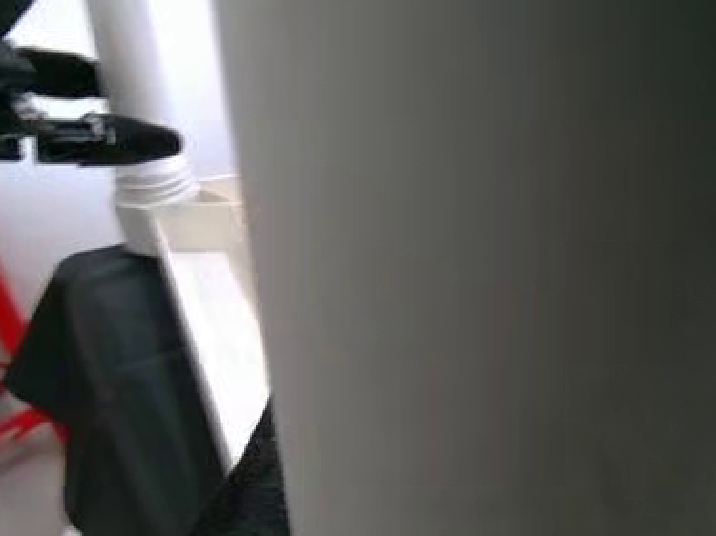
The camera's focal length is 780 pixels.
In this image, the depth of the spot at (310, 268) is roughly six centimetres.
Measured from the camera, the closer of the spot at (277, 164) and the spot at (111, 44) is the spot at (277, 164).
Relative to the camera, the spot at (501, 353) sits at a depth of five centimetres.
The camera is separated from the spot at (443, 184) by five centimetres.
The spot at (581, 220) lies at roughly five centimetres from the camera.
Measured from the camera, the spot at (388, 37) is five centimetres away.
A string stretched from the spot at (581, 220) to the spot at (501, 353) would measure one centimetre.
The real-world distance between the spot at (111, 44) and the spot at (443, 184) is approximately forty-five centimetres.
